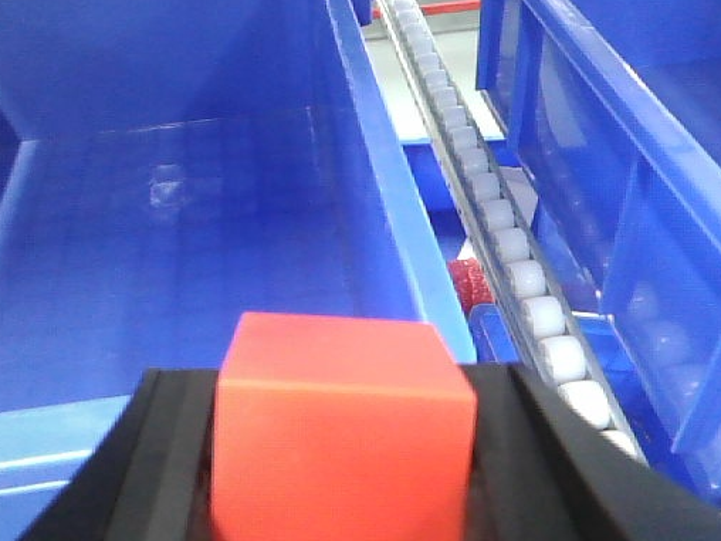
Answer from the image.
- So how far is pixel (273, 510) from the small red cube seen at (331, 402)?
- 18 mm
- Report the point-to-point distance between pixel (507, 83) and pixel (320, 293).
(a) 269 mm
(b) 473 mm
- a
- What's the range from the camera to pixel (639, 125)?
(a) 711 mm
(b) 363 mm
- b
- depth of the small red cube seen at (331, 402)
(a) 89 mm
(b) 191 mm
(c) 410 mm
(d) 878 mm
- a
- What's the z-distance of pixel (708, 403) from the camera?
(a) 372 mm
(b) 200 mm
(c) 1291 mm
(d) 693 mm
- a
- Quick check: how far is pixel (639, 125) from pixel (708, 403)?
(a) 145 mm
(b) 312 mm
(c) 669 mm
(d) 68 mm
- a
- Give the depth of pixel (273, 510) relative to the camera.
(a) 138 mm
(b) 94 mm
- b
